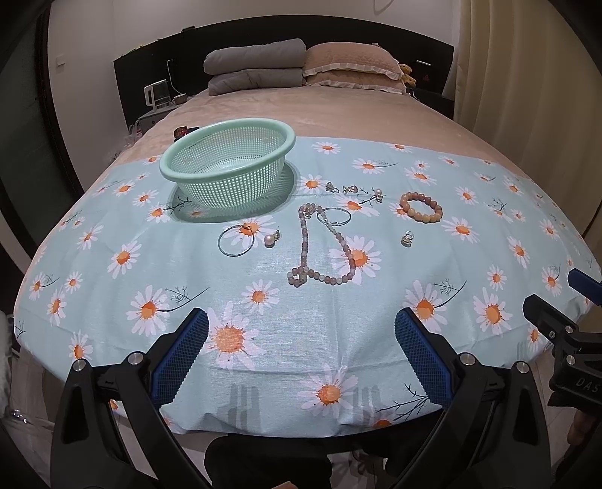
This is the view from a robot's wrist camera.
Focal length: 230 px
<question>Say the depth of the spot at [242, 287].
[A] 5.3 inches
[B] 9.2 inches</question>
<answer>B</answer>
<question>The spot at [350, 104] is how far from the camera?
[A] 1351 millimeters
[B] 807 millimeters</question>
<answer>B</answer>
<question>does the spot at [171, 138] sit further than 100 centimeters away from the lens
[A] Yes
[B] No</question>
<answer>B</answer>
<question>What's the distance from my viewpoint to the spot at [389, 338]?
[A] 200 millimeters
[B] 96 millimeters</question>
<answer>A</answer>
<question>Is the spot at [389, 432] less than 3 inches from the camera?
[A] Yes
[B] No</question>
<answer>B</answer>
